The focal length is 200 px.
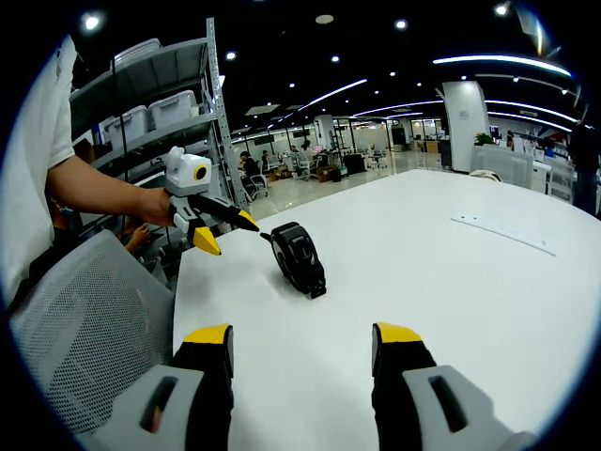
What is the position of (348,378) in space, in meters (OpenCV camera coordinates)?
(0.042, 0.133, 0.143)

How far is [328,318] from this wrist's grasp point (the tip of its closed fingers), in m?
0.104

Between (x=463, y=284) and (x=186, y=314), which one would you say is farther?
(x=186, y=314)

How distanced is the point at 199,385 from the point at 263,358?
0.508ft

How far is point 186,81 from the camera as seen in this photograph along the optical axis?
101.7cm

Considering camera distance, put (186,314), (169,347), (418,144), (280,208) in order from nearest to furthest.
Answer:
(169,347), (186,314), (280,208), (418,144)

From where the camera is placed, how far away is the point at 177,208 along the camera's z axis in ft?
0.857

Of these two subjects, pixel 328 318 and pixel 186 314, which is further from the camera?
pixel 186 314

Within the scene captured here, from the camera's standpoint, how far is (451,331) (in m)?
0.148

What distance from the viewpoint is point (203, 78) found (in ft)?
3.519

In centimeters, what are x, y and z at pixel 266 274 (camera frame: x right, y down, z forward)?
(-6.4, 7.3, 33.2)

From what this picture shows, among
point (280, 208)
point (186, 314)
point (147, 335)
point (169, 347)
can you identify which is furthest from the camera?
point (280, 208)

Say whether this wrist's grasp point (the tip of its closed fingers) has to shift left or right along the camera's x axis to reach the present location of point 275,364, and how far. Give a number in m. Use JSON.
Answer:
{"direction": "left", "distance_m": 0.033}

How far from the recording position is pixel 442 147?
395.2 centimetres

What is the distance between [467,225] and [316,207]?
440 mm

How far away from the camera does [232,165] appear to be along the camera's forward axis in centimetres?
93.8

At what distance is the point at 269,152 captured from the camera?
5361 millimetres

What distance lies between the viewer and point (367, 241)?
1.202 feet

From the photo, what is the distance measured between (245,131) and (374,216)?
5783mm

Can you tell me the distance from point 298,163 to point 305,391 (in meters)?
5.480

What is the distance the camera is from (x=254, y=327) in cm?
22.4

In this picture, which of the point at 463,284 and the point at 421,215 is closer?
the point at 463,284

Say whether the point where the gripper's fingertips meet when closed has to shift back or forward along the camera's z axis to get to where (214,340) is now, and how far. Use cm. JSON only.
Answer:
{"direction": "back", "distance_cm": 4.5}

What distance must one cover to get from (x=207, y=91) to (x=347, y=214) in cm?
149.6

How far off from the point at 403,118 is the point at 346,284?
6.578 metres

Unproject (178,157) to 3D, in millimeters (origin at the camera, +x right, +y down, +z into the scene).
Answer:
(-201, -121, 258)

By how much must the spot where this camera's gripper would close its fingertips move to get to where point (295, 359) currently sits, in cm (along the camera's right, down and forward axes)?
(-1.2, 6.9, 4.9)
